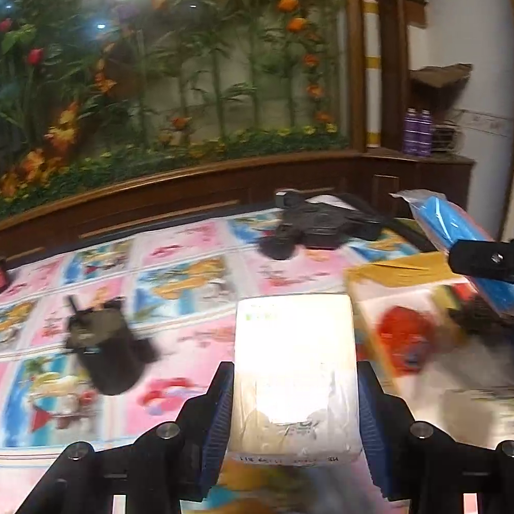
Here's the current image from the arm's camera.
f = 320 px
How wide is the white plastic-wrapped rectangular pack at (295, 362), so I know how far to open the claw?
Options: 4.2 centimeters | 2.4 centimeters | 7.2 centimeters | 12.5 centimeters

4.2 centimeters

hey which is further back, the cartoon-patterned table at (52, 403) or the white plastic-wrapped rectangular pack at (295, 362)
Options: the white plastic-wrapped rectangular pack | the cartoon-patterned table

the cartoon-patterned table

